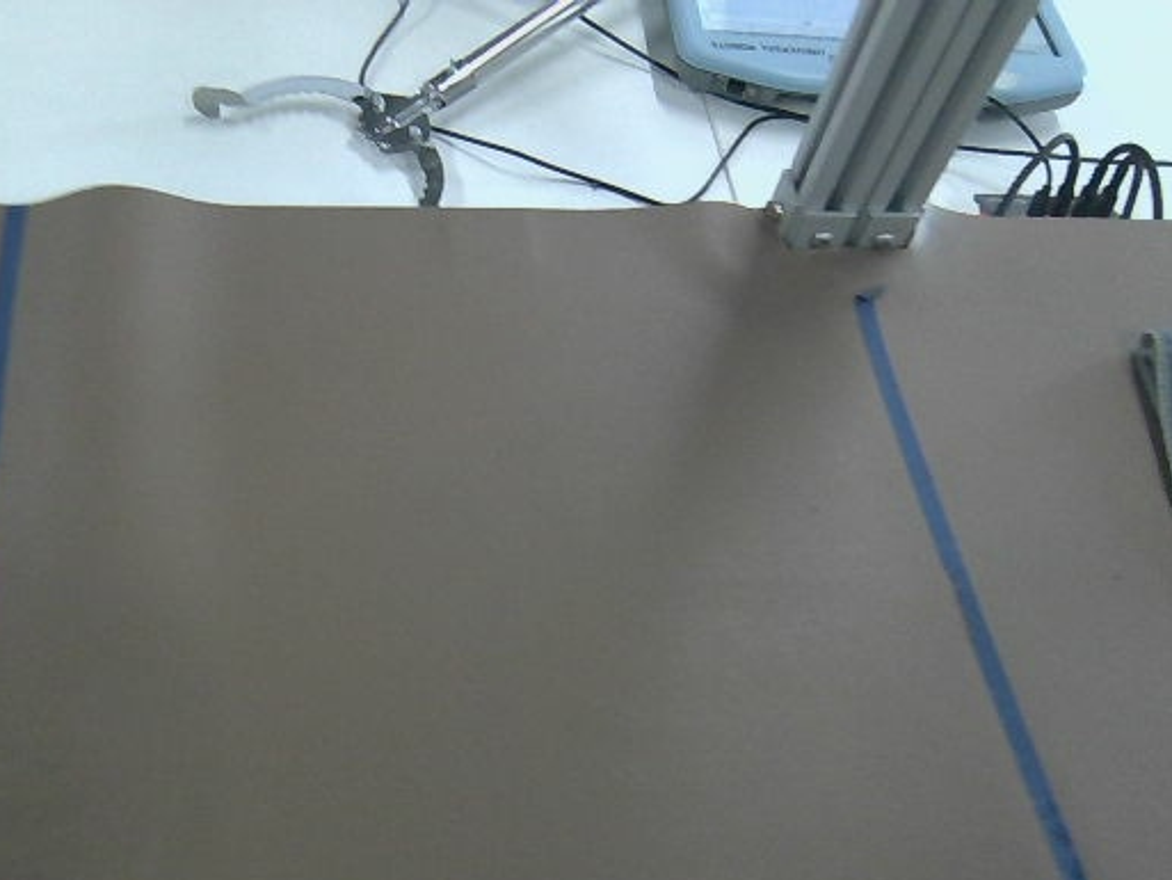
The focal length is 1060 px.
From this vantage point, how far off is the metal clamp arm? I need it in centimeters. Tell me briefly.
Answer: Roughly 68.5 centimeters.
